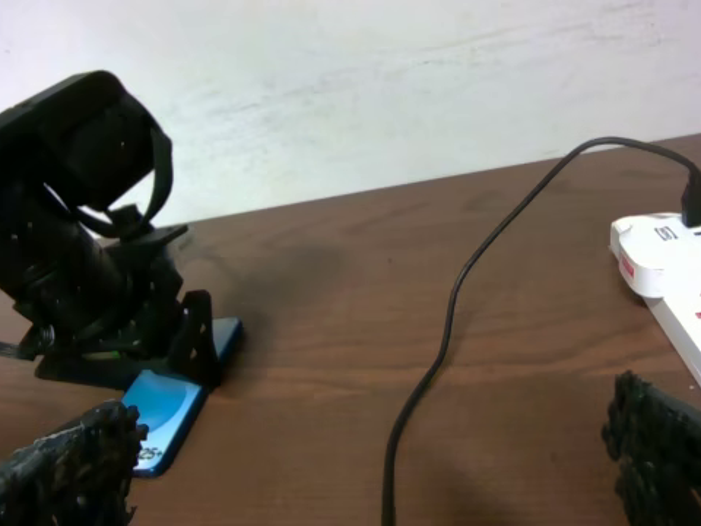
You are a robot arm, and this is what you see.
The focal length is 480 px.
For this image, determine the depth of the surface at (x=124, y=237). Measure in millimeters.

It's roughly 311 millimeters from the lens.

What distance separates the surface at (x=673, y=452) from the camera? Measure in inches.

Roughly 2.9 inches from the viewpoint.

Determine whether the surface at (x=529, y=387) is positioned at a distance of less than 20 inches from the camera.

yes

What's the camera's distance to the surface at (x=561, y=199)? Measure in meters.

Approximately 0.475 meters.

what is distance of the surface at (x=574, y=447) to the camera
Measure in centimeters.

Roughly 25.2 centimeters.

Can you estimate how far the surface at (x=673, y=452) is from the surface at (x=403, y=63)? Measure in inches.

Somewhere around 20.6 inches.

